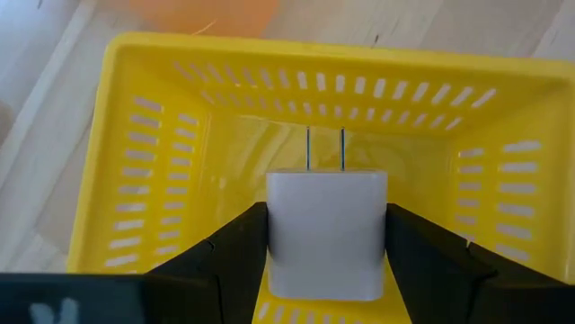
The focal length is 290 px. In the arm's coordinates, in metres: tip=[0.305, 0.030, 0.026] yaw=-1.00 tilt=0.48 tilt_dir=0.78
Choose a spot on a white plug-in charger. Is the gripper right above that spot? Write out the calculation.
White plug-in charger: at (327, 231)
Going straight down, the gripper lands at: (317, 215)
Gap right in the image ≈ 0.004 m
Gap up in the image ≈ -0.005 m
Image right, in the arm's axes = (cos(yaw), sin(yaw)) = (cos(-1.00), sin(-1.00)) = (0.540, -0.841)
Image up, in the arm's axes = (-sin(yaw), cos(yaw)) = (0.841, 0.540)
Move = gap right × image right + gap up × image up = 0.004 × (0.540, -0.841) + (-0.005) × (0.841, 0.540) = (-0.002, -0.006) m
Target = tip + move = (0.305, 0.030) + (-0.002, -0.006) = (0.303, 0.024) m
Distance to move = √((-0.002)² + (-0.006)²) = 0.006 m
Lined up (within 0.02 m)? 0.006 < 0.02, so yes
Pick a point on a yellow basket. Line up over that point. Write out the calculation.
Yellow basket: at (163, 188)
Going straight down, the gripper lands at: (317, 215)
Gap right in the image ≈ -0.070 m
Gap up in the image ≈ 0.012 m
Image right, in the arm's axes = (cos(yaw), sin(yaw)) = (cos(-1.00), sin(-1.00)) = (0.540, -0.841)
Image up, in the arm's axes = (-sin(yaw), cos(yaw)) = (0.841, 0.540)
Move = gap right × image right + gap up × image up = -0.070 × (0.540, -0.841) + 0.012 × (0.841, 0.540) = (-0.028, 0.065) m
Target = tip + move = (0.305, 0.030) + (-0.028, 0.065) = (0.277, 0.095) m
Distance to move = √((-0.028)² + 0.065²) = 0.071 m
Lined up already (within 0.02 m)? 0.071 ≥ 0.02, so no
